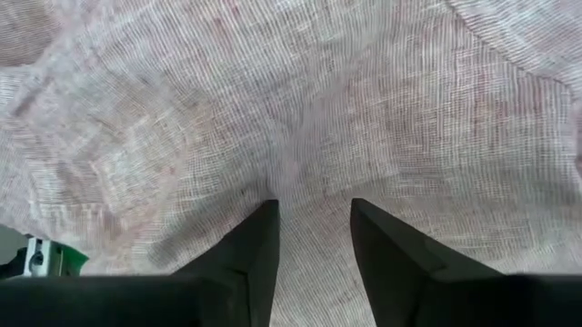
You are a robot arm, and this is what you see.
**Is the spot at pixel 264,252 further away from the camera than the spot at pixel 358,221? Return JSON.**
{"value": false}

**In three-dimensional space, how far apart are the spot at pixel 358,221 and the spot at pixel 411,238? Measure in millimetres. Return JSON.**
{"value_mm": 24}

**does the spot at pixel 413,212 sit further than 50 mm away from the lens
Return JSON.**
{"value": true}

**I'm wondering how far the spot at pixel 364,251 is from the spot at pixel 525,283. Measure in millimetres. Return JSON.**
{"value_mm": 54}

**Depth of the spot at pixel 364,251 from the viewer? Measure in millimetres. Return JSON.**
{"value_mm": 91}

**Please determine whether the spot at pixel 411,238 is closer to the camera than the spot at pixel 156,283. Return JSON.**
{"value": false}

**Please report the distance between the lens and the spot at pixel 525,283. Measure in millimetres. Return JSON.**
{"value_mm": 39}

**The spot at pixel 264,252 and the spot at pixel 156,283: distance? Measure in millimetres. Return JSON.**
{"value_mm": 38}

